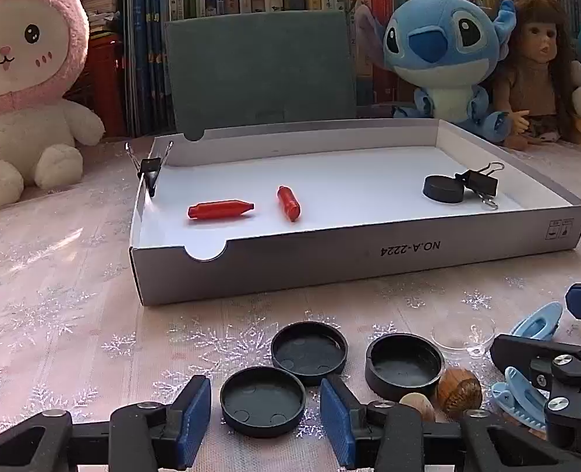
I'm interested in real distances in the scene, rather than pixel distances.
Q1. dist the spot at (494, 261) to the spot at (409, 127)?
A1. 23.2 centimeters

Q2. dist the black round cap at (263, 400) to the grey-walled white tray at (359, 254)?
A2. 9.8 centimeters

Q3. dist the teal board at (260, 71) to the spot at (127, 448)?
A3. 46.4 centimeters

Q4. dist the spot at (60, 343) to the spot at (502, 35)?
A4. 55.4 centimeters

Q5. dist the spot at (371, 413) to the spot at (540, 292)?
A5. 18.1 centimeters

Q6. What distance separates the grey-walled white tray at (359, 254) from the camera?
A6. 22.8 centimeters

